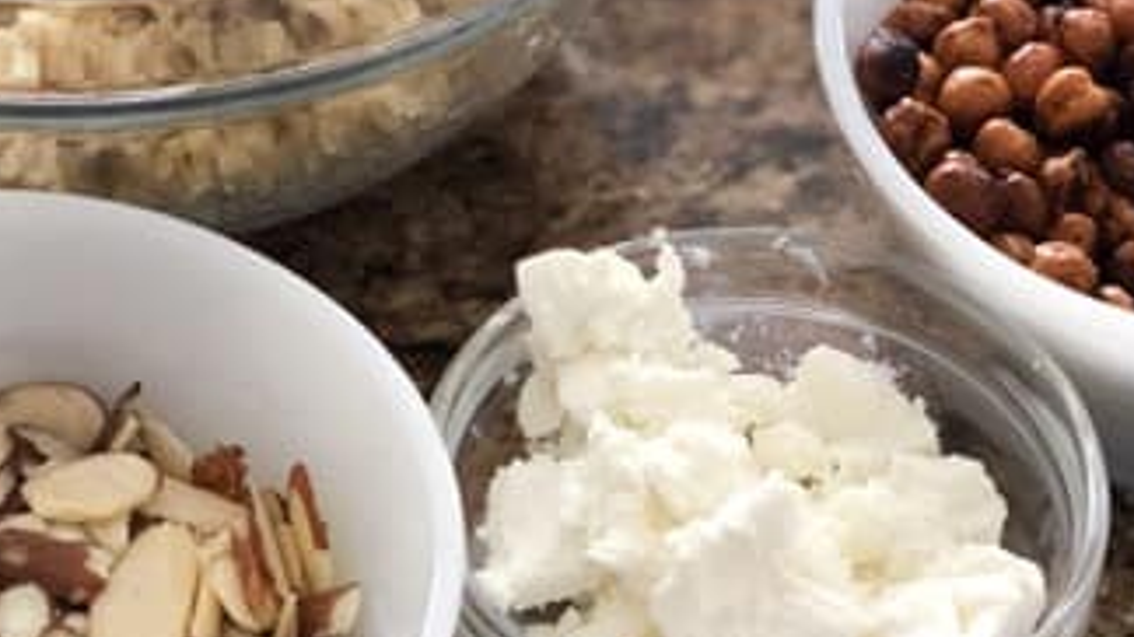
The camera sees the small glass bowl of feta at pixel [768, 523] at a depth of 713 millimetres.
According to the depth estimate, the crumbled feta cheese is 712 millimetres from the camera.
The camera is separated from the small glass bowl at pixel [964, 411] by 766 millimetres.
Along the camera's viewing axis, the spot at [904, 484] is 742 millimetres out.
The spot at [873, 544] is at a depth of 730 millimetres.
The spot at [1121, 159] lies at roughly 783 millimetres from the camera.
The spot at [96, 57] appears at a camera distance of 757 millimetres.
